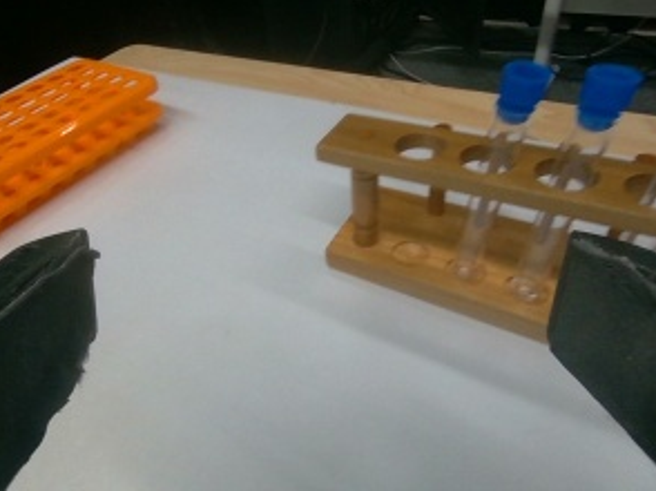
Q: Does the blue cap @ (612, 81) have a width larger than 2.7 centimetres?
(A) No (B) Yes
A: (A) No
